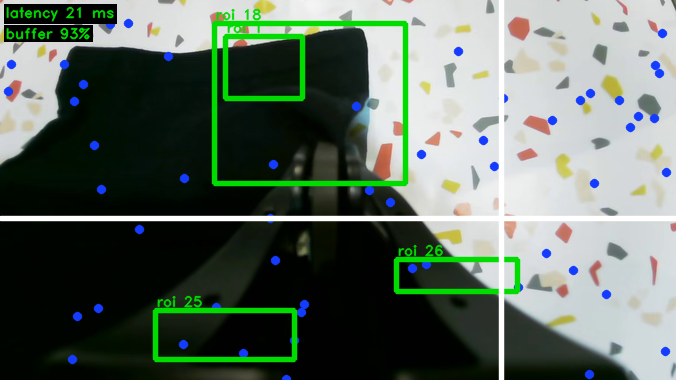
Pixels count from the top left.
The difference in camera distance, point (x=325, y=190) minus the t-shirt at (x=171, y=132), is -6.4 cm.
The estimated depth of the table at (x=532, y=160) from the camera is 16.5 cm.
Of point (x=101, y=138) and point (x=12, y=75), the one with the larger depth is point (x=12, y=75).
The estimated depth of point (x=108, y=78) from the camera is 16.4 cm.
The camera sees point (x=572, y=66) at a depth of 17.5 cm.
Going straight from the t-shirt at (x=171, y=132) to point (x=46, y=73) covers 10.5 cm.
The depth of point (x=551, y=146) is 16.6 cm.
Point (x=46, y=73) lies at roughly 18.4 cm from the camera.
